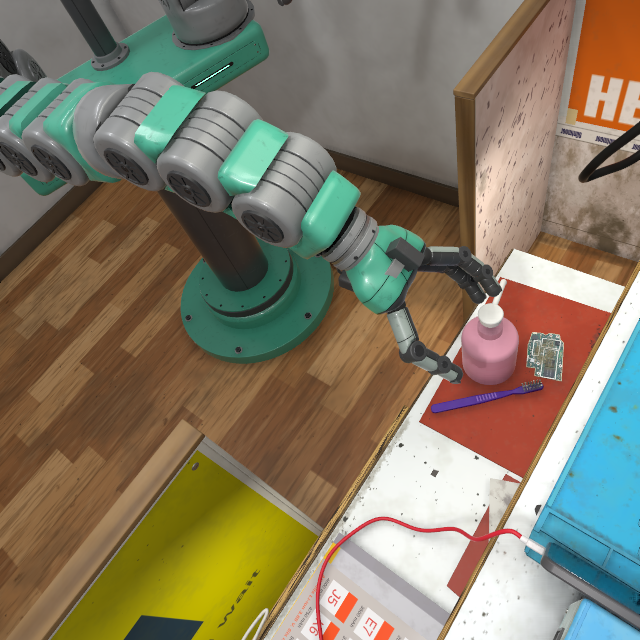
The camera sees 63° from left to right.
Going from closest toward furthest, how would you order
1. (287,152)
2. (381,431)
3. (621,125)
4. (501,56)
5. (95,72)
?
(287,152), (501,56), (95,72), (621,125), (381,431)

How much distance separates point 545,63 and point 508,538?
0.963 m

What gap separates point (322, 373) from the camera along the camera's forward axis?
1.588 meters

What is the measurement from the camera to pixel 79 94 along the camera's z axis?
0.537m

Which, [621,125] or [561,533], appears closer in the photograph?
[561,533]

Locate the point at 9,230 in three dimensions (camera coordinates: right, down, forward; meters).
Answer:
(-1.275, -0.368, 2.147)

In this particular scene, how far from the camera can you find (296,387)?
158.5 centimetres

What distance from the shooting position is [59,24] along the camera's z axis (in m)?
1.988

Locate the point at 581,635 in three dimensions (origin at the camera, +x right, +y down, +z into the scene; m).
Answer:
(0.211, 0.254, 0.421)

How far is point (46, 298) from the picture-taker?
2.070 m

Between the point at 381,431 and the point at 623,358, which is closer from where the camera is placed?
the point at 623,358

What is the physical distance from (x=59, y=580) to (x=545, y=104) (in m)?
1.272

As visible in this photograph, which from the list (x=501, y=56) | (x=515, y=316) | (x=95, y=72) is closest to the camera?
(x=515, y=316)

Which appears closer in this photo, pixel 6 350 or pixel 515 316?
pixel 515 316

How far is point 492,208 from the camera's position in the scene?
1183 millimetres

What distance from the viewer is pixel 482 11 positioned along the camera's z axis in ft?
3.960

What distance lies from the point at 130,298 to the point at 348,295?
2.747 feet

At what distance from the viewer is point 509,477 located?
0.640 meters

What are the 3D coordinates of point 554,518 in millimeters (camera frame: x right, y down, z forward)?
(241, 204, 538)

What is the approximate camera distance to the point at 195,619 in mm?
855

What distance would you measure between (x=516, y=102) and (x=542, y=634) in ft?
3.031

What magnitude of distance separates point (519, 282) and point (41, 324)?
1831 millimetres

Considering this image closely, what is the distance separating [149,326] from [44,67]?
110.0cm
